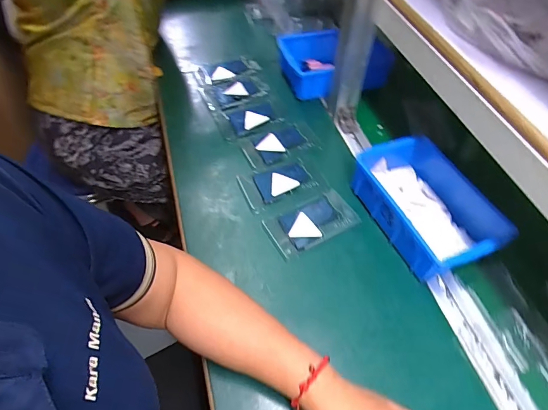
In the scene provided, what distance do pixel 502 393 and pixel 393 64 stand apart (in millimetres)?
502

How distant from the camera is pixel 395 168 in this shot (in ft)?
2.019

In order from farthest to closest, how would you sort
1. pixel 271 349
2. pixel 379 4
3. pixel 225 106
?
1. pixel 225 106
2. pixel 379 4
3. pixel 271 349

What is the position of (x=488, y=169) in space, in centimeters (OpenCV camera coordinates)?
(44.4, -7.4, 78.7)

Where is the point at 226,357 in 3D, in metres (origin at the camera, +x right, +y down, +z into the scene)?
(-0.050, 0.161, 0.402)

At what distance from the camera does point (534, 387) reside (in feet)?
1.396

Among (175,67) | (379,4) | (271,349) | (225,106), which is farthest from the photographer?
(175,67)

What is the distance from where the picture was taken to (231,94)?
2.373 ft

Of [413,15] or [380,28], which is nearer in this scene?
[413,15]

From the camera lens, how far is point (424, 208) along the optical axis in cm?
56.6

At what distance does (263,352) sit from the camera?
39.2cm

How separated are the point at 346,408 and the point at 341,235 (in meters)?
0.225

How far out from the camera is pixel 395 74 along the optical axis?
670 mm

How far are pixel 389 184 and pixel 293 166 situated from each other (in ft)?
0.504

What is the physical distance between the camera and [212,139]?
680 millimetres

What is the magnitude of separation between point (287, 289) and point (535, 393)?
30.0cm

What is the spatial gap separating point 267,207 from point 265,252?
0.078 metres

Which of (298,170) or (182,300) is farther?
(298,170)

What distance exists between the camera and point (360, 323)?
1.531 ft

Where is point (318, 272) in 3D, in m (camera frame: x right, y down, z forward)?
(0.059, 0.089, 0.504)

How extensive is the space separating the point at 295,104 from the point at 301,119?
5.8cm

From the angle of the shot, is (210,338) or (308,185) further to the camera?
(308,185)

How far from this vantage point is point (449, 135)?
762 mm
